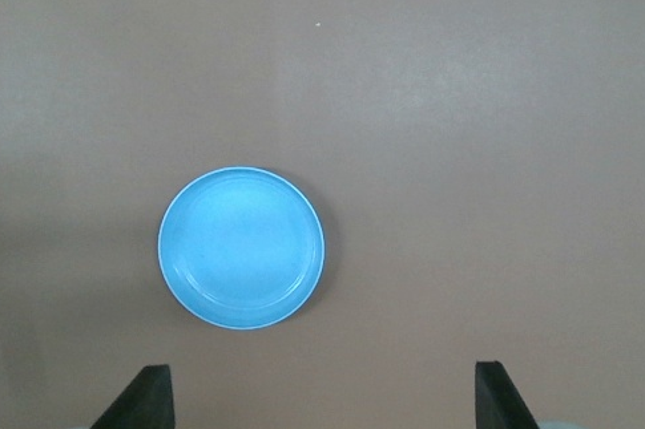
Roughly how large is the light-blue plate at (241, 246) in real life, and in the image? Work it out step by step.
Actual size ≈ 19.6 cm
Opposite edges: (158, 248), (323, 248)
Apparent size = 323 - 158 = 165 px
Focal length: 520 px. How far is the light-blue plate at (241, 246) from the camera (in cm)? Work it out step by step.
Depth = focal length * actual size / apparent size = 520 * 19.6 / 165 = 61.8 cm
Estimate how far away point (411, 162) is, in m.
0.627
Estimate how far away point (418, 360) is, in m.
0.649
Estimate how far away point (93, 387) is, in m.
0.642
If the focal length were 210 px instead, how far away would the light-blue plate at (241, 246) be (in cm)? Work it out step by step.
Depth = focal length * actual size / apparent size = 210 * 19.6 / 165 = 24.9 cm
